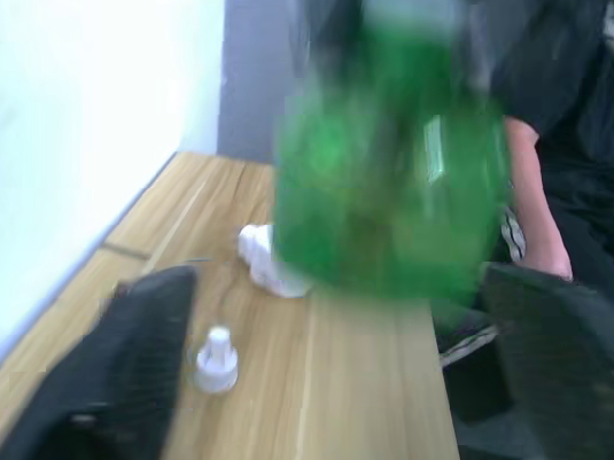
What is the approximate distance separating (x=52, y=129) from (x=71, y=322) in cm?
13.2

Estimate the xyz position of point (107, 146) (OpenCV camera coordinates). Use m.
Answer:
(-0.166, -0.070, 0.376)

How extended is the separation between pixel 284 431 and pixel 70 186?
0.746 feet

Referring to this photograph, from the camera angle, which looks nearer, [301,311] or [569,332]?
[569,332]

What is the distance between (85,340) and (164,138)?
0.474m

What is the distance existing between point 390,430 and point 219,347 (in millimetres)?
117

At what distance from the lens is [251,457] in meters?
0.251

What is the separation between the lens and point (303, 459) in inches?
9.97

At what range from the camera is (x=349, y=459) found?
0.257m

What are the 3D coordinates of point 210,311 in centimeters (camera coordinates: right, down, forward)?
(-7.4, 6.2, 34.6)

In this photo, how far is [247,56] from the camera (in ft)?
2.312

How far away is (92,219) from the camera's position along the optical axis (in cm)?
37.0

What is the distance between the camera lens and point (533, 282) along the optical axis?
0.280 feet

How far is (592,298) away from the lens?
75 mm

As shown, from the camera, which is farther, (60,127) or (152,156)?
(152,156)

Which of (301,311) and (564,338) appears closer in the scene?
(564,338)

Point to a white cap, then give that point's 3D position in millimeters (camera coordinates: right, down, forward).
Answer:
(214, 358), at (-59, 80, 283)

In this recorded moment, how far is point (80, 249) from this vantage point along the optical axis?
360 mm

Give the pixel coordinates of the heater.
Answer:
(267, 263)
